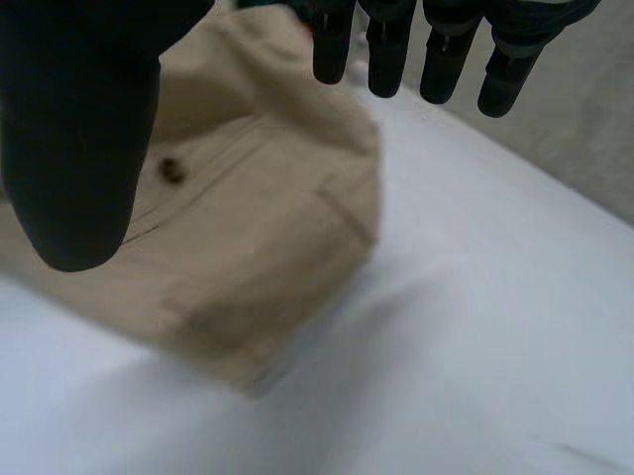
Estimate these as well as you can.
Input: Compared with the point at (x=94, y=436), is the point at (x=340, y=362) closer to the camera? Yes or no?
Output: no
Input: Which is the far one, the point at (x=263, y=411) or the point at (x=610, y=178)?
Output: the point at (x=610, y=178)
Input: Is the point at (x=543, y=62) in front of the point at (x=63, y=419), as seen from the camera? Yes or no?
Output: no
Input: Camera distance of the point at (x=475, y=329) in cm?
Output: 25.9 cm
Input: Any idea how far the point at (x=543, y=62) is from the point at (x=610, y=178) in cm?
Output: 21.0 cm
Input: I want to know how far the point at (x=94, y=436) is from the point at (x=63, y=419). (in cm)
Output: 1.4 cm
